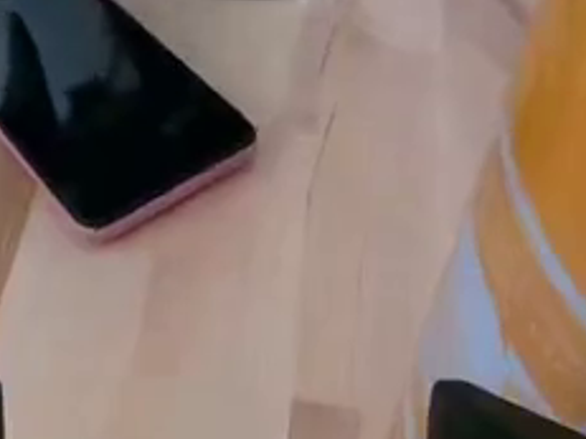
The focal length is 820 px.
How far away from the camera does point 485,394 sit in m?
0.104

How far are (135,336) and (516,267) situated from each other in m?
0.145

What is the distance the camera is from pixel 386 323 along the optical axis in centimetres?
26.0

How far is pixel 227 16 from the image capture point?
0.355 meters

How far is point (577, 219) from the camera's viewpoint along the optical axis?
119 millimetres

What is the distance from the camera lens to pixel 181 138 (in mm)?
294

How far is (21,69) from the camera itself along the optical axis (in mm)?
312

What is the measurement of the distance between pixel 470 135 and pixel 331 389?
119 millimetres

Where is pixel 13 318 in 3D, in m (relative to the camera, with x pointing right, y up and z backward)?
(-0.089, -0.031, -0.250)

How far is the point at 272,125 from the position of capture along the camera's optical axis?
314mm

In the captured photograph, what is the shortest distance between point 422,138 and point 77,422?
0.533ft

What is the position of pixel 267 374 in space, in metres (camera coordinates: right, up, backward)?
(-0.008, -0.046, -0.245)

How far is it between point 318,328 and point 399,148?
0.278 ft

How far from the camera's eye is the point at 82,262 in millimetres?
267

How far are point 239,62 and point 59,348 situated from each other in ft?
0.481

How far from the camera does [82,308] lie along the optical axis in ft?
0.835

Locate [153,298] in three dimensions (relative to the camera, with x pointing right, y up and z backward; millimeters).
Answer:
(-45, -25, -260)

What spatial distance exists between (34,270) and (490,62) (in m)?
0.195
